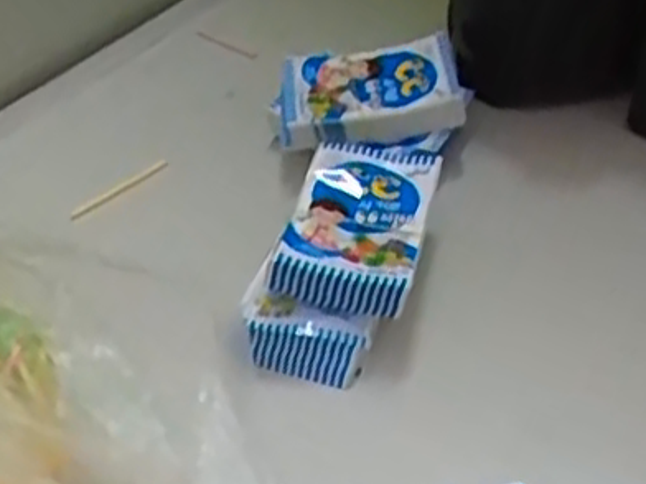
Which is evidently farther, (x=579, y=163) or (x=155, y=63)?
(x=155, y=63)

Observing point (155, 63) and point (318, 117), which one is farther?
point (155, 63)

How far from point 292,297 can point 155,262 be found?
28.4 centimetres

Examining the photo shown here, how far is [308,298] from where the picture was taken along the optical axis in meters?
0.50

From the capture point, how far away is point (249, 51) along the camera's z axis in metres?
0.76

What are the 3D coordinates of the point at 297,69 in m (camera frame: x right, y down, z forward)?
(-0.016, -0.108, 0.642)

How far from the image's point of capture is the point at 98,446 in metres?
0.44

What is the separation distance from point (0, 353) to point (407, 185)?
0.22 metres

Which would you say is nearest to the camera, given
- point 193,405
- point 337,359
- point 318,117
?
point 193,405

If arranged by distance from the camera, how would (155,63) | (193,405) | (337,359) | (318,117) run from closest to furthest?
(193,405)
(337,359)
(318,117)
(155,63)

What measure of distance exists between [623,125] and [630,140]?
10mm

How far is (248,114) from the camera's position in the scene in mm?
742

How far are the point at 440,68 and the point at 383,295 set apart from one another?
0.19 meters

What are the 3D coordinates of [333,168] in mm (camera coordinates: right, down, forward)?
(6, -40, 557)

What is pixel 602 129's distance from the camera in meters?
0.63

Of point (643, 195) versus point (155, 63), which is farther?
point (155, 63)

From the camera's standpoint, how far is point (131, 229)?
0.77m

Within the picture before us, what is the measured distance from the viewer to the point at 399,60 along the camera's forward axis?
2.110 ft

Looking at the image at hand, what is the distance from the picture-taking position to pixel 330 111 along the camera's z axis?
1.995 feet

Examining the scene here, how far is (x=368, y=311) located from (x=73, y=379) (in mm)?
143

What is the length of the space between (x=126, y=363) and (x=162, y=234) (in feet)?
1.08

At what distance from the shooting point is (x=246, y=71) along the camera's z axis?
75.4 centimetres

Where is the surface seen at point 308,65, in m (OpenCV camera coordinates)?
(-0.009, -0.112, 0.645)
